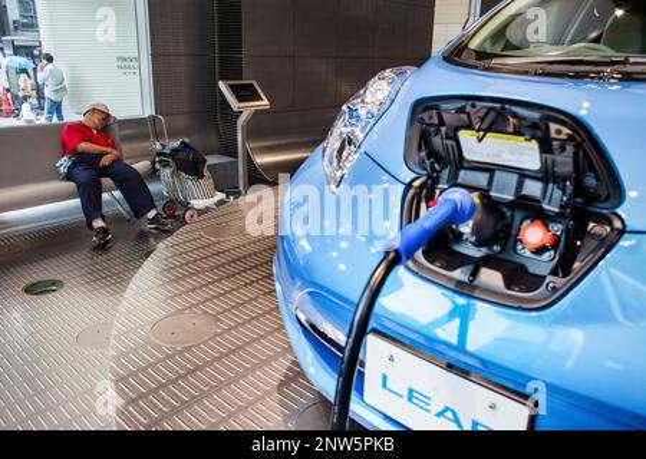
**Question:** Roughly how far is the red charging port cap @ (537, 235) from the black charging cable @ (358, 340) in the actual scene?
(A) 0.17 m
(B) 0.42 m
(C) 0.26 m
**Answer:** (B) 0.42 m

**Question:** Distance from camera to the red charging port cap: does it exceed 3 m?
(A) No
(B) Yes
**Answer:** (A) No

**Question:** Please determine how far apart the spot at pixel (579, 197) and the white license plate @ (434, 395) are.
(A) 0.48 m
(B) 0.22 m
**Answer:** (A) 0.48 m

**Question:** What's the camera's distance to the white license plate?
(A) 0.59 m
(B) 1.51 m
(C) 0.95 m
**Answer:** (B) 1.51 m

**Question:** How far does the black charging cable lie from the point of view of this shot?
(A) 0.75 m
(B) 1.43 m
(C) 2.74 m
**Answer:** (B) 1.43 m

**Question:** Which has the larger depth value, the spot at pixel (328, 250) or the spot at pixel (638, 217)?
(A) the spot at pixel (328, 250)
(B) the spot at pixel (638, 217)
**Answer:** (A) the spot at pixel (328, 250)

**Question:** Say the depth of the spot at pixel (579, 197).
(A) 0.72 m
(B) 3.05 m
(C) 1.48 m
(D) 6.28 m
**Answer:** (C) 1.48 m

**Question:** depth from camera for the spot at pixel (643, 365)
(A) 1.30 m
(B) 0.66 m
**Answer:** (A) 1.30 m

